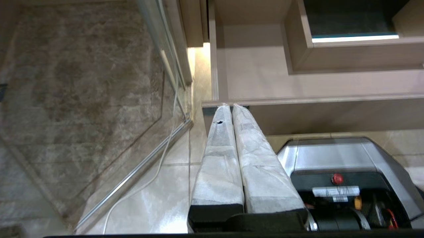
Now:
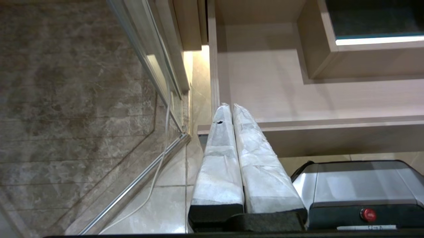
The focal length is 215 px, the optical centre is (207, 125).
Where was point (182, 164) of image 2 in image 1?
[186, 146]
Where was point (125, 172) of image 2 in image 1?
[136, 152]
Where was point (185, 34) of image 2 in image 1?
[189, 33]
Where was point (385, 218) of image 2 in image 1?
[350, 182]
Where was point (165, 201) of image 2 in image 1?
[171, 177]
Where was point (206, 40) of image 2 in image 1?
[207, 38]
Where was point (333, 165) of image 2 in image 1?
[311, 140]
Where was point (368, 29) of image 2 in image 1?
[346, 29]
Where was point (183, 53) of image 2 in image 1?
[188, 49]
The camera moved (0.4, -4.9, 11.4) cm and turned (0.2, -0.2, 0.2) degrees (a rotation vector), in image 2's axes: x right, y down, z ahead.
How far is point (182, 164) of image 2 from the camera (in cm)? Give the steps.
Same point in image 1: (186, 146)
Lens distortion: small
With the camera's turn undone = (186, 146) rotated by (-0.2, 0.2, -0.2) degrees = (187, 147)
Parallax in y = 147 - 164 = -17 px
Pixels from centre = 147 - 125 = 22 px
Depth = (focal length * move down - pixels from centre * move ahead) / parallax = (215 * (-4.9) - 22 * 11.4) / (-17) = (-1053.5 - 250.8) / (-17) = -1304.3 / (-17) = 76.7 cm
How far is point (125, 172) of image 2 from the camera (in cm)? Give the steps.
Same point in image 1: (136, 152)
Lens distortion: small
With the camera's turn undone = (136, 152) rotated by (-0.2, 0.2, -0.2) degrees = (137, 153)
Parallax in y = 153 - 172 = -19 px
Pixels from centre = 153 - 125 = 28 px
Depth = (focal length * move down - pixels from centre * move ahead) / parallax = (215 * (-4.9) - 28 * 11.4) / (-19) = (-1053.5 - 319.2) / (-19) = -1372.7 / (-19) = 72.2 cm
